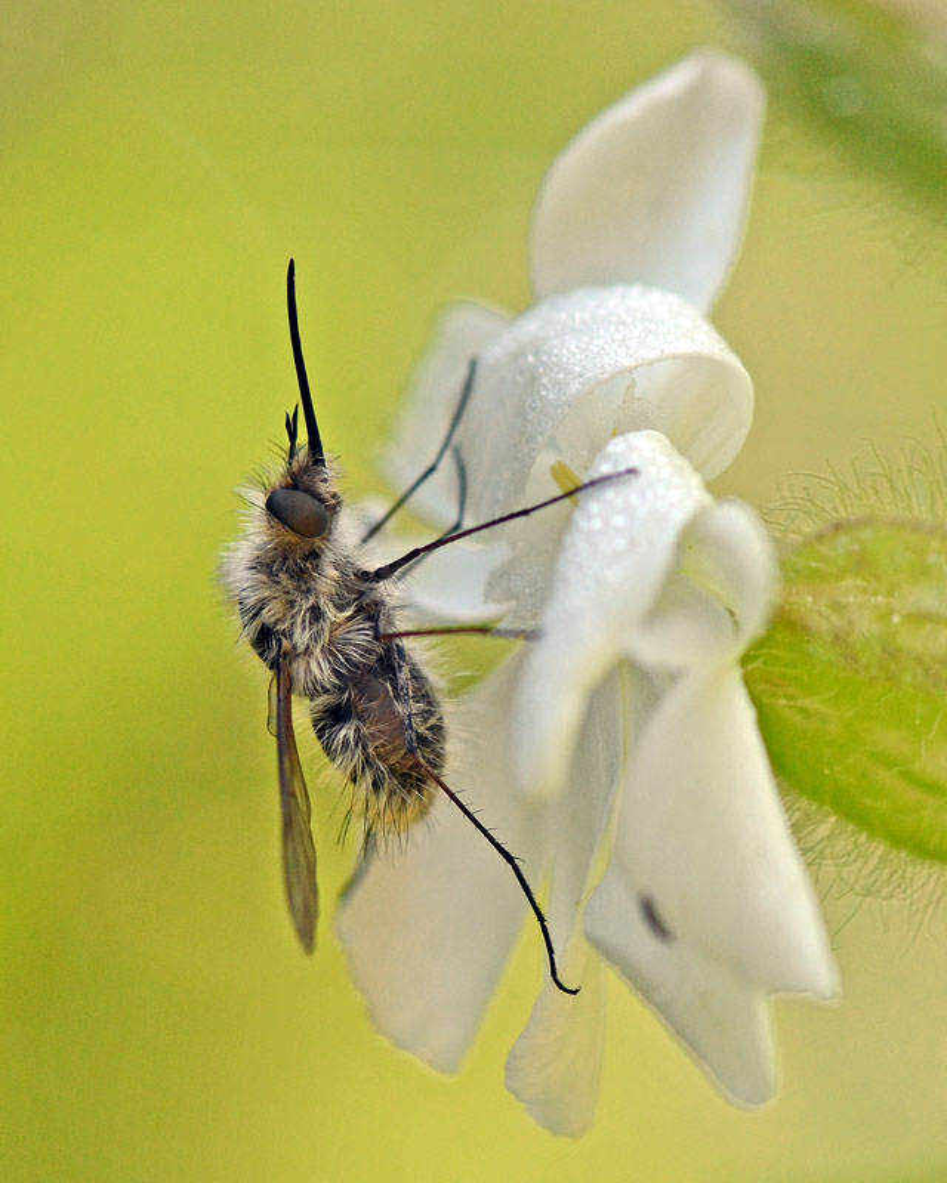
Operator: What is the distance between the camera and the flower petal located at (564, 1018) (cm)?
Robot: 5.0 cm.
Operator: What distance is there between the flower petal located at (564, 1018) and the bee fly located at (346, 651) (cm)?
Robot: 1.1 cm.
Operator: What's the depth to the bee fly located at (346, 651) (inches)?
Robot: 2.2 in.
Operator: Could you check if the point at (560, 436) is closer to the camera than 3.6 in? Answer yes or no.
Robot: Yes.
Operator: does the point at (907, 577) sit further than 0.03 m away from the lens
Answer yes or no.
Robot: Yes.
